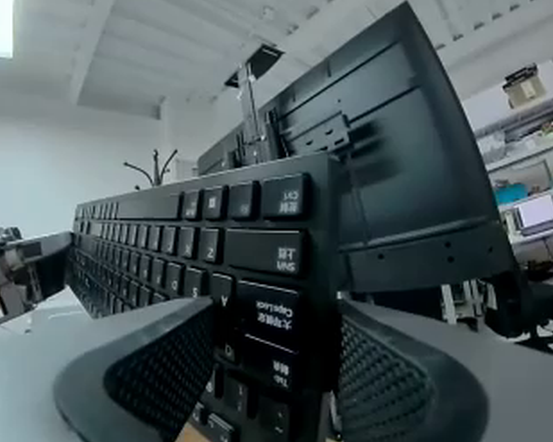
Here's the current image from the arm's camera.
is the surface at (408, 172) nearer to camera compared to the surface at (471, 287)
Yep

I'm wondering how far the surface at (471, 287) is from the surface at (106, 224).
Around 299.0 cm

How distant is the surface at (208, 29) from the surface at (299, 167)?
Around 234.9 cm

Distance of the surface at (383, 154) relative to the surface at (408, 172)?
Around 7.6 cm

